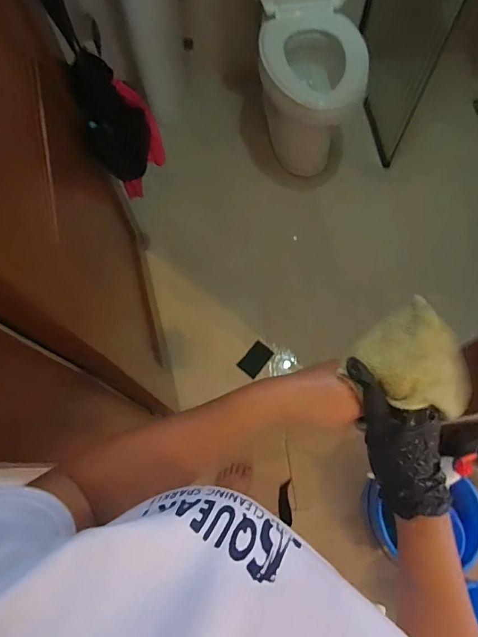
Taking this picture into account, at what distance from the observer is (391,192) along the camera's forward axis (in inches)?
61.05

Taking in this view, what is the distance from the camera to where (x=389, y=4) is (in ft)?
4.72

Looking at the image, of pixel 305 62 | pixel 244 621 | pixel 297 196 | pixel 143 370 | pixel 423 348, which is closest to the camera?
pixel 244 621

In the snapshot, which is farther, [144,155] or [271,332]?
[271,332]

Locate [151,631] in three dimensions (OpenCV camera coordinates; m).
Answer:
(-0.034, 0.123, 0.174)

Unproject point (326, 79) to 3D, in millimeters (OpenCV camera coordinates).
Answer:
(288, -792, 1345)

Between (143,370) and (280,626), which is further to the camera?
(143,370)

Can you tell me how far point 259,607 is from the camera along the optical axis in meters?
0.21

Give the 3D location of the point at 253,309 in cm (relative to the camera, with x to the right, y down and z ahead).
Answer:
(5.7, -4.0, 161.6)

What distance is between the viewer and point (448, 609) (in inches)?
12.90

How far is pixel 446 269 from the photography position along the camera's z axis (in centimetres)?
147.6

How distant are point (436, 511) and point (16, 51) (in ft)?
2.61

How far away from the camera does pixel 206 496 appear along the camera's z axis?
0.25 m

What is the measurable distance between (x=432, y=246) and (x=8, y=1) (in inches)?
55.07

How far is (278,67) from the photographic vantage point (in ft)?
4.34

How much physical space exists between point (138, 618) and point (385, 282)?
5.061ft

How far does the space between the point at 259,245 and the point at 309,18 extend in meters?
0.75

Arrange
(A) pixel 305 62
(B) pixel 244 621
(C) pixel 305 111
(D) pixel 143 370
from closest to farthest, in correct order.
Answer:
(B) pixel 244 621
(D) pixel 143 370
(A) pixel 305 62
(C) pixel 305 111

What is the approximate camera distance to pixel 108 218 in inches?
40.44

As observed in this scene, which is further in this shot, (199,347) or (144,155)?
(199,347)

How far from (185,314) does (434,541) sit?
127.3 centimetres

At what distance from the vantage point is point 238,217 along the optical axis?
5.250ft

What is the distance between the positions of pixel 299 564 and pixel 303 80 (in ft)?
4.78
